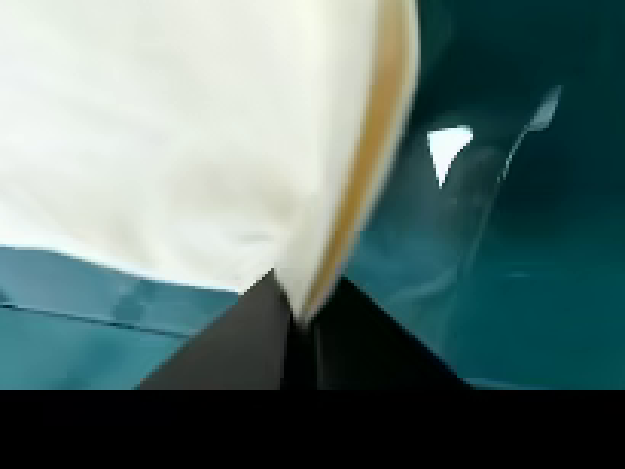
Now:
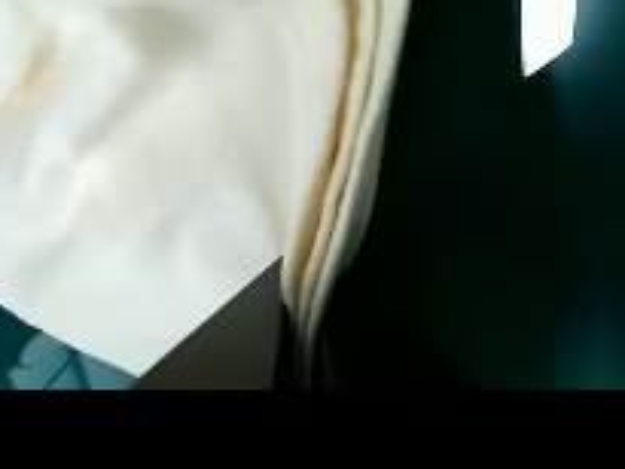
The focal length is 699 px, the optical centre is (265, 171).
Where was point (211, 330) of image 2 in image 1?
on the gripper
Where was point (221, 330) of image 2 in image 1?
on the gripper
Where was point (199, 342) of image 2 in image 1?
on the gripper
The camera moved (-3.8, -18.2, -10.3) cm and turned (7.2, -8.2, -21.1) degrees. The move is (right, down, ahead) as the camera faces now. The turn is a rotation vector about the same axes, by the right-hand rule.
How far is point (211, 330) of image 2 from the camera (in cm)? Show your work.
In image 1: it moves with the camera, so can't triangulate
Estimated depth ≈ 12.4 cm
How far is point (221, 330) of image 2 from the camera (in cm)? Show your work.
In image 1: it moves with the camera, so can't triangulate
Estimated depth ≈ 12.4 cm
